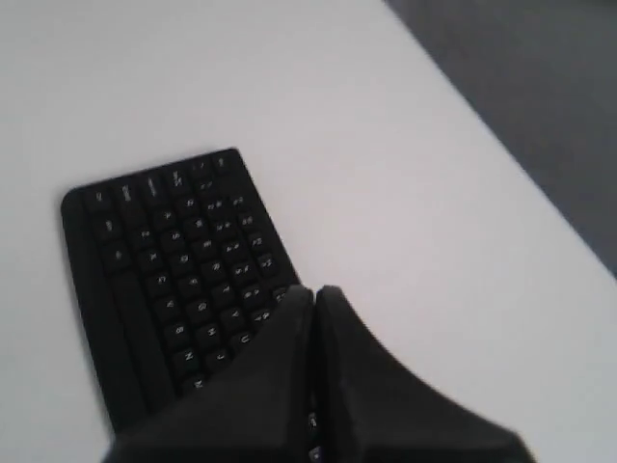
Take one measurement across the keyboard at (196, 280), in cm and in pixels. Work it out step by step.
Physical size ≈ 14.8 cm
Edges: (81, 314), (287, 255)
Apparent size = √((287 − 81)² + (314 − 255)²) = 214 px
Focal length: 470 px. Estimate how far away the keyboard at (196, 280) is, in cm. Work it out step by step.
Depth = focal length × physical size / apparent size = 470 × 14.8 / 214 = 32.5 cm
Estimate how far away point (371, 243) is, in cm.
41.4
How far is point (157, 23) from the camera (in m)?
0.478
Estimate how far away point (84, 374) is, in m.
0.313
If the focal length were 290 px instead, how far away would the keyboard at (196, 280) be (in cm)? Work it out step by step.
Depth = focal length × physical size / apparent size = 290 × 14.8 / 214 = 20.1 cm
